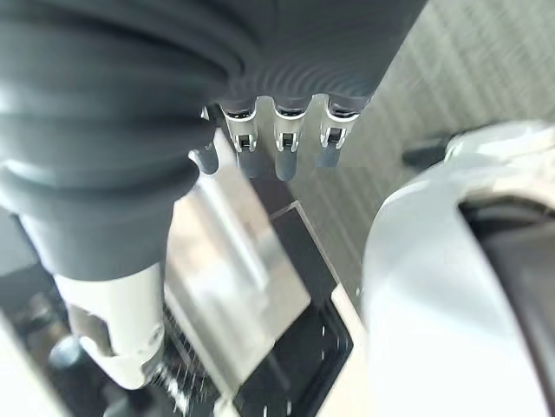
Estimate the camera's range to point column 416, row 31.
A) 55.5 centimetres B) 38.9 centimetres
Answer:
A
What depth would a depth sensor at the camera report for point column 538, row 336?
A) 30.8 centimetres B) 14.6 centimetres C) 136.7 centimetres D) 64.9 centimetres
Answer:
B
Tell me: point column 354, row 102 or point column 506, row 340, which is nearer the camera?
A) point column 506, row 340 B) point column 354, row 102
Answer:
B
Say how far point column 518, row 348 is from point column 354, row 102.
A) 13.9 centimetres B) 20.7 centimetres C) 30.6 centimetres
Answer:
A
